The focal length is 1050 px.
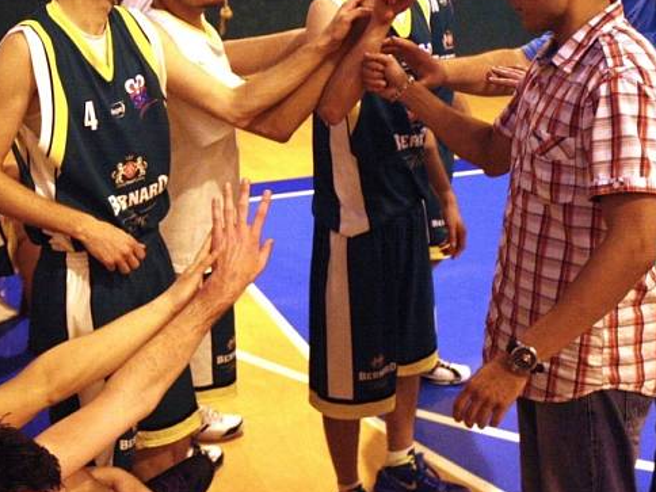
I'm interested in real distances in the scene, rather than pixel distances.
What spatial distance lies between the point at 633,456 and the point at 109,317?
1309mm

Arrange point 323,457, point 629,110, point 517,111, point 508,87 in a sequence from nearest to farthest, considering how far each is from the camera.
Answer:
point 629,110, point 517,111, point 508,87, point 323,457

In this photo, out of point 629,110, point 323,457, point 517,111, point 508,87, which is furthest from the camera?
point 323,457

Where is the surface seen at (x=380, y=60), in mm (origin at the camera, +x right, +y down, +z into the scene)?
(135, -482, 2729)

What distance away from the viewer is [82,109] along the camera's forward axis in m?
2.60

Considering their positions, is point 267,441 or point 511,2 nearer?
point 511,2

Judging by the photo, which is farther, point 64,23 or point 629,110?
point 64,23

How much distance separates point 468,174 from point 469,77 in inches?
164

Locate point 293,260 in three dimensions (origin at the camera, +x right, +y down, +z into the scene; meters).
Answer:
(-0.19, 0.08, 5.78)

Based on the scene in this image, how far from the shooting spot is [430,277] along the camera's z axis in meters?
3.46

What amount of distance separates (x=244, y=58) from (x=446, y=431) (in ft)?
5.14

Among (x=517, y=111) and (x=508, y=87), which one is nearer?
(x=517, y=111)

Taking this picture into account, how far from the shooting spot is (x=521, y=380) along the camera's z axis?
222cm

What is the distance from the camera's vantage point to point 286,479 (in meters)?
3.68

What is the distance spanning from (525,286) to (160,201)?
1017 millimetres

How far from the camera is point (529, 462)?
2.58m

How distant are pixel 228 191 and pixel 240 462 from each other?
5.75 feet

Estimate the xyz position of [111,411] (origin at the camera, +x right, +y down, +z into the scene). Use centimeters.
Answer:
(-46, 35, 224)

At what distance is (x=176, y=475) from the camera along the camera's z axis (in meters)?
2.89

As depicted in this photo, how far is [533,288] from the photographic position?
2.39 metres

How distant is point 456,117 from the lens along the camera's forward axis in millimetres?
2778

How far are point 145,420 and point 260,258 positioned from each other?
2.80ft

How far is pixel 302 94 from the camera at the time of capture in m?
2.85
